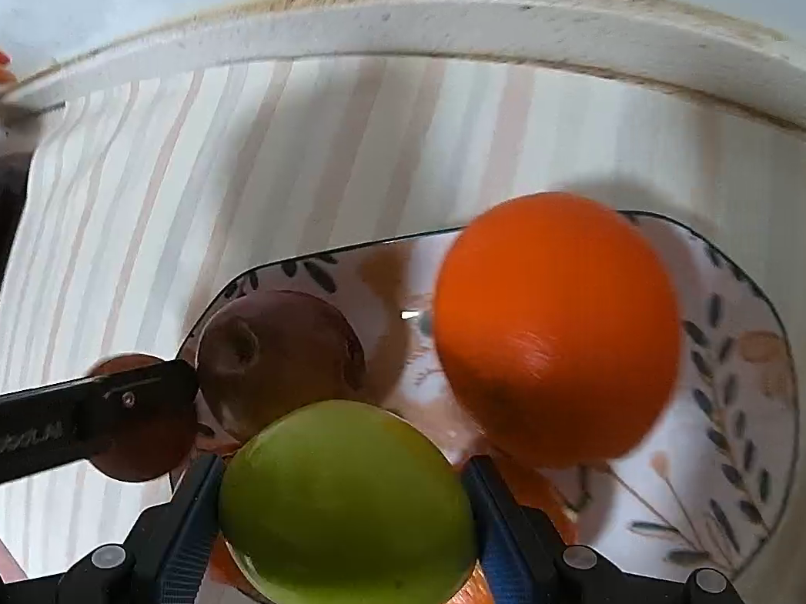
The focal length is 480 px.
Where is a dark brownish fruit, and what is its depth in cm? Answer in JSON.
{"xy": [275, 351], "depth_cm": 16.2}
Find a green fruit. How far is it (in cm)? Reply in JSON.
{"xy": [343, 511], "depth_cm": 8.4}
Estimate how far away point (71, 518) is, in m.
0.311
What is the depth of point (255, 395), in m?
0.162
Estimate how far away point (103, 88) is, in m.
0.357
